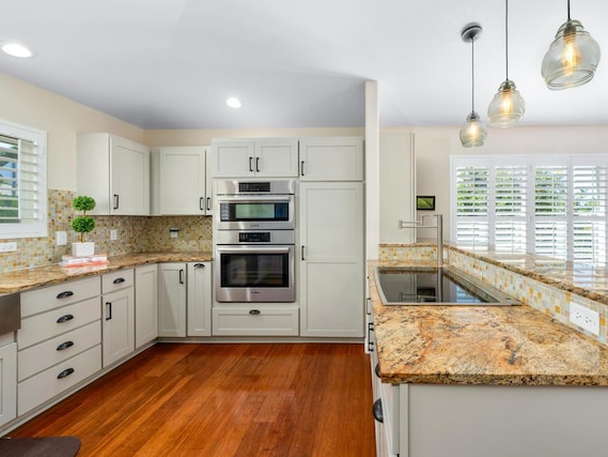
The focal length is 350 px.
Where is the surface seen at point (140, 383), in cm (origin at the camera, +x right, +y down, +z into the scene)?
(-122, 116, 267)

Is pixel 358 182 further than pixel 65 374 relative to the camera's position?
Yes

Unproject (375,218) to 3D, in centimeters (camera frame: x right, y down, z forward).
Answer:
(62, -8, 298)

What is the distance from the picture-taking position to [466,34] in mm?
2143

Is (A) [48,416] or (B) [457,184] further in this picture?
(B) [457,184]

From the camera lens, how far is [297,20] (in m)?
2.12

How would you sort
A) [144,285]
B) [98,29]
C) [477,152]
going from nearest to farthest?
1. [98,29]
2. [144,285]
3. [477,152]

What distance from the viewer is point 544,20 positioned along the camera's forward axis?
2.03 meters

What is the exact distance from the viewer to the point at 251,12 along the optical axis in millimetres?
2069

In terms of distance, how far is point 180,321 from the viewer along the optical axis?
3.48 meters

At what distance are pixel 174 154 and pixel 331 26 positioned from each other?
2.19 m

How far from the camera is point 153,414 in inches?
87.7

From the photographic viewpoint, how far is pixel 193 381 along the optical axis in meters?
2.68

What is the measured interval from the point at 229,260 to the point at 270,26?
6.84 feet

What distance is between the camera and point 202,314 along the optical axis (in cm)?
347

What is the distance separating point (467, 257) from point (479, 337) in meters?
1.27

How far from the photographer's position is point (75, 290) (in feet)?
8.07

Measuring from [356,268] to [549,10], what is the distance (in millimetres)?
2339

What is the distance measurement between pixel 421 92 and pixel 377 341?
277 centimetres

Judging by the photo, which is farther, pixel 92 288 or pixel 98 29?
pixel 92 288

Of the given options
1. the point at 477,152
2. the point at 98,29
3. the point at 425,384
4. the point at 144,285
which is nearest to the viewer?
the point at 425,384

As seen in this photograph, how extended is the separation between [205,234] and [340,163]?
177cm

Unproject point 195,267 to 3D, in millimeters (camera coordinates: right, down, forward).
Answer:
(-1068, 380, 3478)
